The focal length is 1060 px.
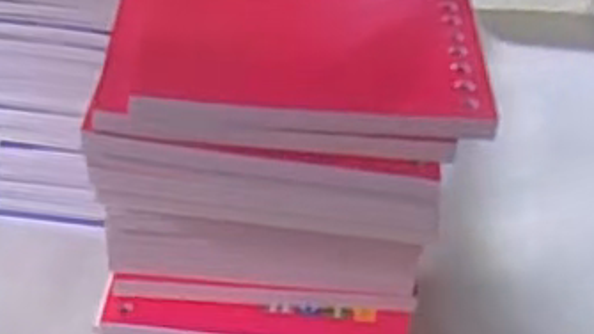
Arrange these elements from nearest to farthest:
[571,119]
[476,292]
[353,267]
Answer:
[353,267] < [476,292] < [571,119]

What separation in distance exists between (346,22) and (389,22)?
10 millimetres

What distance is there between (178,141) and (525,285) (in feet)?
1.158

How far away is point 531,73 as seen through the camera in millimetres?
700

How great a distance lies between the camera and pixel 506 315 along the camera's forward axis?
0.533m

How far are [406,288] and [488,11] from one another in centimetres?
47.4

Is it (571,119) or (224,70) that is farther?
(571,119)

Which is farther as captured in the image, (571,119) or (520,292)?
(571,119)

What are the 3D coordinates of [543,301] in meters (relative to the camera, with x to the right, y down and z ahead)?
(0.126, 0.068, 0.544)

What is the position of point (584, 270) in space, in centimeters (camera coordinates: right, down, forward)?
(15.2, 5.5, 56.4)

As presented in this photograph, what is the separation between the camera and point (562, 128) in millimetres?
660

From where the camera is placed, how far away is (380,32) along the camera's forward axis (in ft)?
0.841

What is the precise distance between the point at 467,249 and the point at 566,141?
0.131m

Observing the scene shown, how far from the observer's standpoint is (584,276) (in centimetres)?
56.1

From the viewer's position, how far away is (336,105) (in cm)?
24.0

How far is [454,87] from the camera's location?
24.1cm

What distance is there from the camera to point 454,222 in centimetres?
57.9

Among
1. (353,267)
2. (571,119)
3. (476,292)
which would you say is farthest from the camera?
(571,119)

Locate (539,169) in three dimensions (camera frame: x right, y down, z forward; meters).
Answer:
(0.144, 0.002, 0.630)

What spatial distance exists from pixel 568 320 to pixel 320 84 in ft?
1.098

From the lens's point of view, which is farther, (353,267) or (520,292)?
(520,292)

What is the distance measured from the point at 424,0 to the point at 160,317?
10.7 centimetres

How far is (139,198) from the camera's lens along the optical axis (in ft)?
0.834
